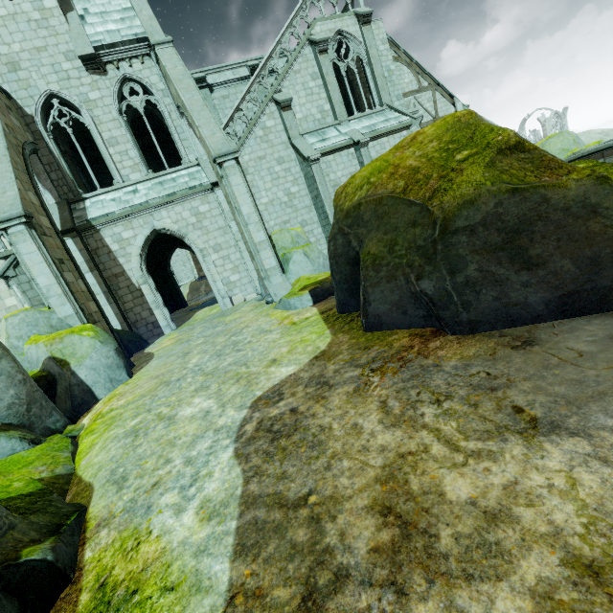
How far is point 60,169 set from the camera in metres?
13.5

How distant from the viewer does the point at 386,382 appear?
398 cm

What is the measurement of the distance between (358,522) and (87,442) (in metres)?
6.00

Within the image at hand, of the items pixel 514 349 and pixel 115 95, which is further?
pixel 115 95

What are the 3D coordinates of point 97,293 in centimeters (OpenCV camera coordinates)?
(-934, -58, 1368)

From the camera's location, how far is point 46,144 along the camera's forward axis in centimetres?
1326

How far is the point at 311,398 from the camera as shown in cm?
429

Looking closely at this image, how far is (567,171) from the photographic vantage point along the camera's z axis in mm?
4219

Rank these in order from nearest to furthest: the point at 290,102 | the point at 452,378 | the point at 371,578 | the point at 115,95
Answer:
1. the point at 371,578
2. the point at 452,378
3. the point at 115,95
4. the point at 290,102

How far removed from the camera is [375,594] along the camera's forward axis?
187cm

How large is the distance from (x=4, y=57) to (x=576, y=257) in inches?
808

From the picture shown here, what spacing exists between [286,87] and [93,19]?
9042 mm

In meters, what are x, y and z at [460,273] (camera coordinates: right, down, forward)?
(2.22, -0.48, 4.42)

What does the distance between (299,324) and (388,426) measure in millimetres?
5014

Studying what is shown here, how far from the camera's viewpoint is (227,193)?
12.1m

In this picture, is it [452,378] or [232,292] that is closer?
[452,378]

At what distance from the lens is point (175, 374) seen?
7914 millimetres

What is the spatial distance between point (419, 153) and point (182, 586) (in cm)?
721

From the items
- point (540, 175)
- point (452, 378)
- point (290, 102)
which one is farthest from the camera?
point (290, 102)

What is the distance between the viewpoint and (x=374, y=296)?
5.60 m

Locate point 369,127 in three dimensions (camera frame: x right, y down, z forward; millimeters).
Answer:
(3592, -10227, 17547)

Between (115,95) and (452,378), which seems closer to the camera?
(452,378)

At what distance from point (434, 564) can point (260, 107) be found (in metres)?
19.3
